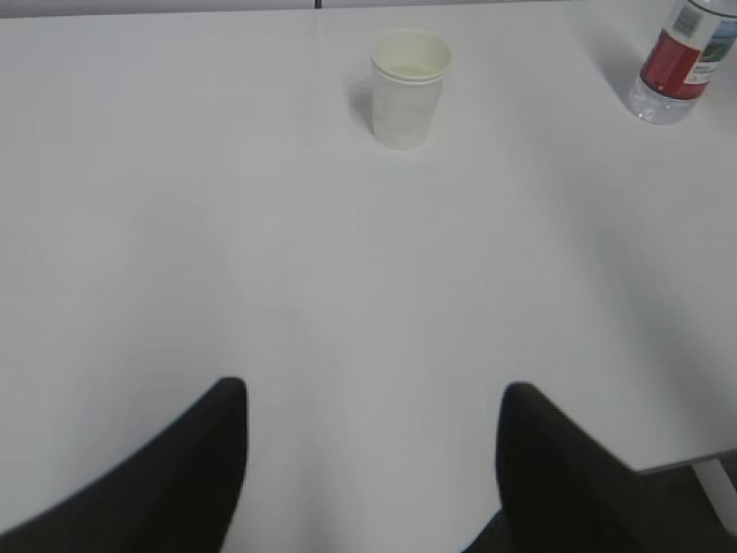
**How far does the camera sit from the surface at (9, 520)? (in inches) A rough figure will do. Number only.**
13

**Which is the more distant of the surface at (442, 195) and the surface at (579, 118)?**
surface at (579, 118)

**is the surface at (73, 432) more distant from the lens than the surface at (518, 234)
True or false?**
False.

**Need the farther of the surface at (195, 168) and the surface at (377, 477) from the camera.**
surface at (195, 168)

